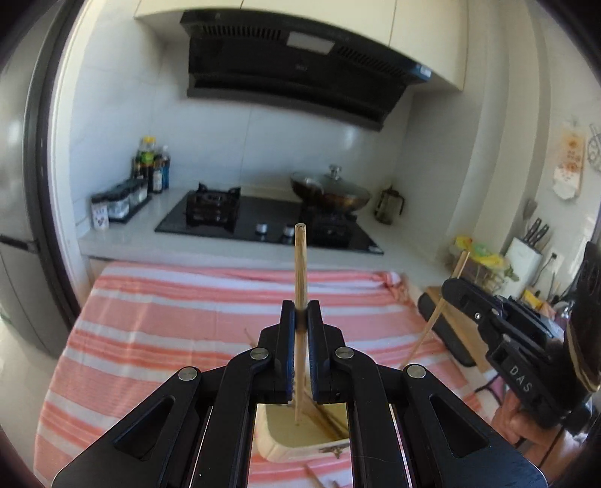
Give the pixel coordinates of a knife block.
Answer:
(524, 263)

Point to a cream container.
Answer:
[278,447]

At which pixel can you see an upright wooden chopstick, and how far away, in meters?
[301, 263], 0.134 meters

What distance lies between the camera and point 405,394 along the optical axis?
61 millimetres

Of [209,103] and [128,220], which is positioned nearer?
[128,220]

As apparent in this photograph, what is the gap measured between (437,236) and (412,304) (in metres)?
0.367

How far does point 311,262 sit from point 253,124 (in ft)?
2.321

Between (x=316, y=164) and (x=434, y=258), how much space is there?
69.3 centimetres

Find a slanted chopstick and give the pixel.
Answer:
(427,330)

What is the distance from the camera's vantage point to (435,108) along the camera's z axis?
2.576 feet

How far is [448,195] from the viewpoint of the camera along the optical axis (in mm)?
764

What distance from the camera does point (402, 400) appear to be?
0.061 m

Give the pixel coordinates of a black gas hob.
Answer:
[263,222]

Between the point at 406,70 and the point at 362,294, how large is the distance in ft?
2.599

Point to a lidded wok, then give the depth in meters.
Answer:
[331, 192], 0.715 meters

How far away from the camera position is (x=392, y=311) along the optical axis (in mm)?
584

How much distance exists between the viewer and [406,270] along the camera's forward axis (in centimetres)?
70.3

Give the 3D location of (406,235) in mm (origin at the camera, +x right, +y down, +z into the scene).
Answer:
(510, -64, 1010)

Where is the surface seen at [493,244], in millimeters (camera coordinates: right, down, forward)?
(786, -15, 696)

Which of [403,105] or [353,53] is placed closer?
[353,53]

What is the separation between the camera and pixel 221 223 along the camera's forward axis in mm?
723

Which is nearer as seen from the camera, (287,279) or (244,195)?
(287,279)

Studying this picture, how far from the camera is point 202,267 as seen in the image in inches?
21.52
